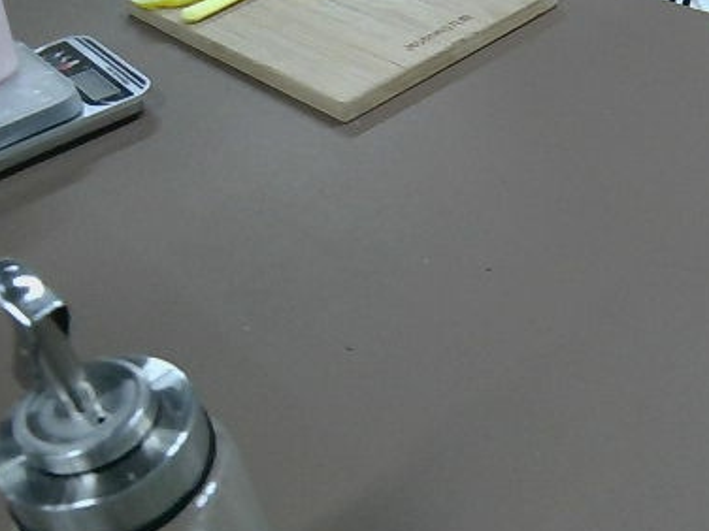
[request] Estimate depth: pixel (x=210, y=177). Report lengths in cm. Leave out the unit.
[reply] 61.4
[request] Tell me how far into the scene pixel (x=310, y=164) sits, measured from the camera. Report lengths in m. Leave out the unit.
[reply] 0.608
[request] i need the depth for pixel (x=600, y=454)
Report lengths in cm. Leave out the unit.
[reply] 38.3
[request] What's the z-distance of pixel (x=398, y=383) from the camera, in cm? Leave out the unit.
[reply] 43.8
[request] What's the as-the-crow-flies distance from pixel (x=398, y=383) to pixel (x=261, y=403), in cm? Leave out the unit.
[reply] 7.0
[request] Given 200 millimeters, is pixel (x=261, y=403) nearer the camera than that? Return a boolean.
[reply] false
